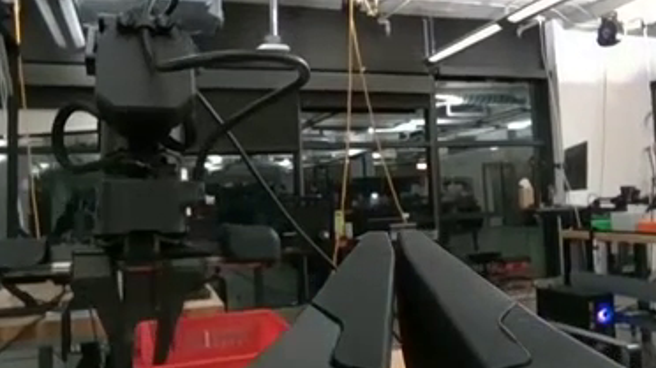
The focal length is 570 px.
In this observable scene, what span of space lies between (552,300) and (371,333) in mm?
3521

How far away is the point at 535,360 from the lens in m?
0.062

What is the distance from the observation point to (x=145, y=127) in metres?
0.376

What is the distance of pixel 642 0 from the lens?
16.414ft

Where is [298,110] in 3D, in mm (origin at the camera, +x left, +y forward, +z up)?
(249, 5046, 650)

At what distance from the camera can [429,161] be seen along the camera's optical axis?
208.20 inches

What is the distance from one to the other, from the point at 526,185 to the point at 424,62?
59.30 inches

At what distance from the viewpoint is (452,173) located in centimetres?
530.9

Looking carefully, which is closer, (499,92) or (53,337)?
(53,337)

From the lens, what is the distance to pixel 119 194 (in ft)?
1.207

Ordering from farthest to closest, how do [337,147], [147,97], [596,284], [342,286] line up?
[337,147] → [596,284] → [147,97] → [342,286]

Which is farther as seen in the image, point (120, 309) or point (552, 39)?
point (552, 39)

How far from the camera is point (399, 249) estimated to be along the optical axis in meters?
0.098

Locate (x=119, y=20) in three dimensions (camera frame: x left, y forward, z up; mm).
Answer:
(127, 353, 100)

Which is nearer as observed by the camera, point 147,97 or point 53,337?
point 147,97

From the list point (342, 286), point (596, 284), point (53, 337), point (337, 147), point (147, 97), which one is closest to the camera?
point (342, 286)

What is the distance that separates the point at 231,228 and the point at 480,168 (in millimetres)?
5173

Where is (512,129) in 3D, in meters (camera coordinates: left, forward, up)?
(-1.784, 5.480, 0.529)

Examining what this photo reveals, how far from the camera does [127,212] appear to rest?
1.215 ft

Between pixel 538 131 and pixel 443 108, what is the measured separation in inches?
38.38

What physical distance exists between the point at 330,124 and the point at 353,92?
1.237 ft

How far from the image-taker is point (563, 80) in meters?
5.325

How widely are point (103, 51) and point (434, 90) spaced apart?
525.9 cm
